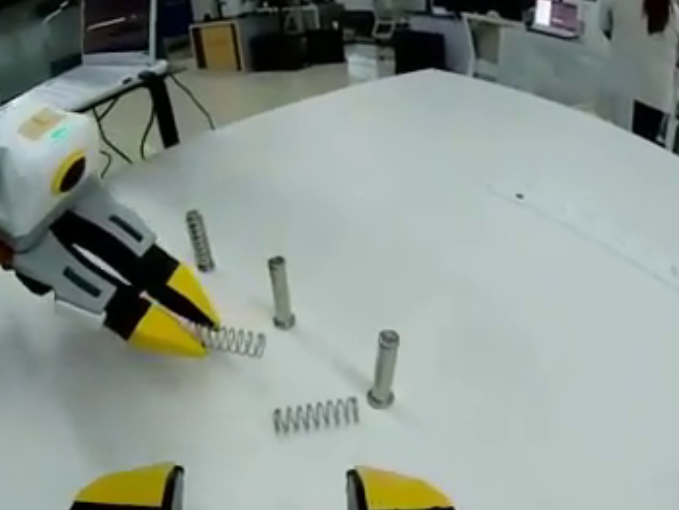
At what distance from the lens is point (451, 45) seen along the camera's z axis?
12.638 feet

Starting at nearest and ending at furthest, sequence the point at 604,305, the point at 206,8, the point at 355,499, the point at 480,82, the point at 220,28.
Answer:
the point at 355,499
the point at 604,305
the point at 480,82
the point at 220,28
the point at 206,8

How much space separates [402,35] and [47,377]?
15.471 feet

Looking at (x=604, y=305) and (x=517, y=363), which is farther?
(x=604, y=305)

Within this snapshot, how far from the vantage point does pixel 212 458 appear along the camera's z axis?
211mm

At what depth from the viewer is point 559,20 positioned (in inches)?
94.94

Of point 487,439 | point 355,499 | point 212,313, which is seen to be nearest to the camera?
point 355,499

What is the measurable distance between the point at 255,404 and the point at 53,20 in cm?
640.8

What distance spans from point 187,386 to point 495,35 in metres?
2.321

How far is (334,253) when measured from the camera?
0.375m

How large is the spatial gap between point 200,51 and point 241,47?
0.702 metres

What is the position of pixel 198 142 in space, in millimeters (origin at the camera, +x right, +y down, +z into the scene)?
(-224, -190, 631)

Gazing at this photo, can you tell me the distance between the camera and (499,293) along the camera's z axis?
0.330 metres

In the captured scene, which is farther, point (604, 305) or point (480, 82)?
point (480, 82)

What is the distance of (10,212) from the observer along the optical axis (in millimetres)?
154

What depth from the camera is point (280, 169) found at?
52.6 cm

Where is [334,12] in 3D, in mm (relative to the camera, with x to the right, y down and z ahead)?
(90, -3331, 4969)

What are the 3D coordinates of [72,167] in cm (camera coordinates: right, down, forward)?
(-13.1, -4.8, 17.2)

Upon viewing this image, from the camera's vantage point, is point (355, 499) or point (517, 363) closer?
point (355, 499)

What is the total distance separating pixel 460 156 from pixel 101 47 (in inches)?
24.31

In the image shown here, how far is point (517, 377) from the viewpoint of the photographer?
0.262 m

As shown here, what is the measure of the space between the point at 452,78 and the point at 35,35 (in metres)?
5.942

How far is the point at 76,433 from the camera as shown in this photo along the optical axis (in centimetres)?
21.4
